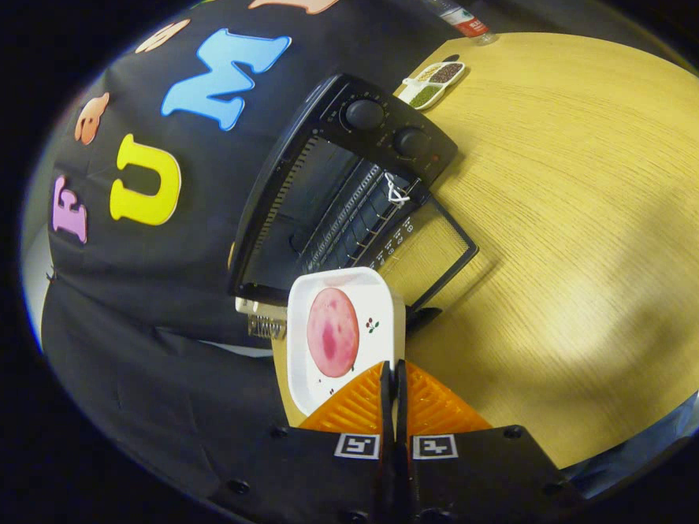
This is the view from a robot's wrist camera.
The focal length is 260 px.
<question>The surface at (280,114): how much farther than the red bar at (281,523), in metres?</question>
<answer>This photo doesn't show any red bar.</answer>
<question>Where in the image do you see the table, and how far from the camera (in metres)?</question>
<answer>(600,232), 0.131 m</answer>
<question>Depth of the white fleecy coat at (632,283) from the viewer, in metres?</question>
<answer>I can't spot any white fleecy coat.</answer>
